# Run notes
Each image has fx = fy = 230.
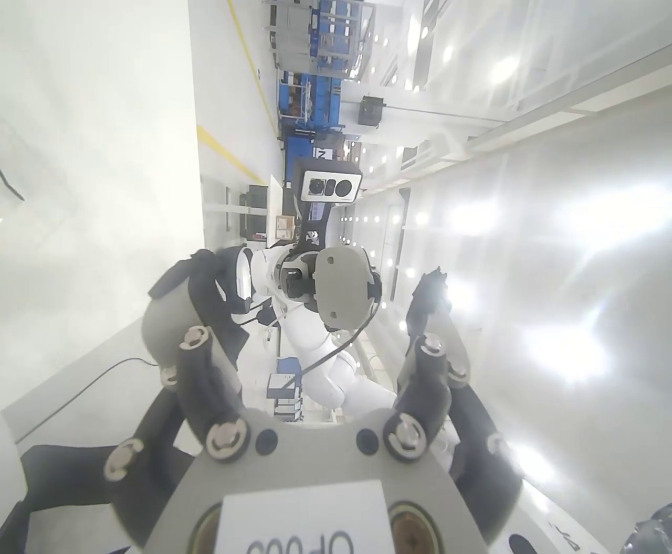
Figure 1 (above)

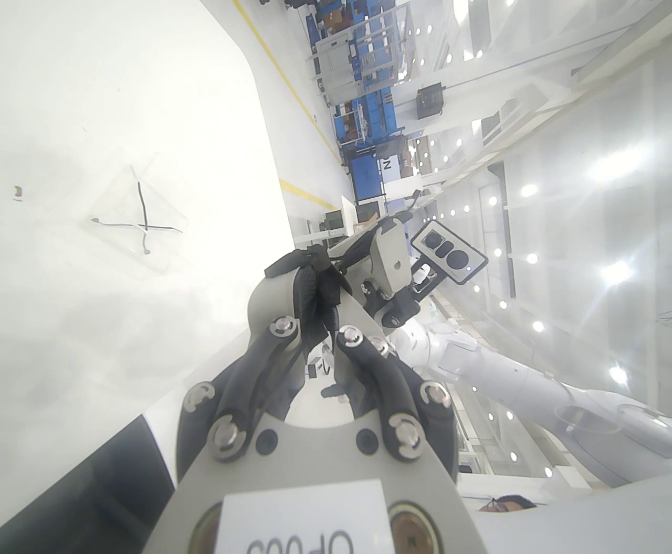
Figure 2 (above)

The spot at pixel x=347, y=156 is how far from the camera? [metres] 5.82 meters
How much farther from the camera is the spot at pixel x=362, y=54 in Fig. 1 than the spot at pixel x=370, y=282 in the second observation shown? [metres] 4.57 meters
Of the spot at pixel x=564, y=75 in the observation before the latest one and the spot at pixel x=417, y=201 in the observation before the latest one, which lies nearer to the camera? the spot at pixel x=564, y=75 in the observation before the latest one
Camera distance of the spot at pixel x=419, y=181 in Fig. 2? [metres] 6.16 meters
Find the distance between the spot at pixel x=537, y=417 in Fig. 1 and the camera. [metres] 3.62 meters
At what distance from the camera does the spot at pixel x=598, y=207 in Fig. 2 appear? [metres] 3.67 meters
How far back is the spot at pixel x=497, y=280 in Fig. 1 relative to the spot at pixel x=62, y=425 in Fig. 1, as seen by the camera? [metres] 3.21 meters
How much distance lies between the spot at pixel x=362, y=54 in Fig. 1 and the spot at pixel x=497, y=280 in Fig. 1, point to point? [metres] 5.14 meters
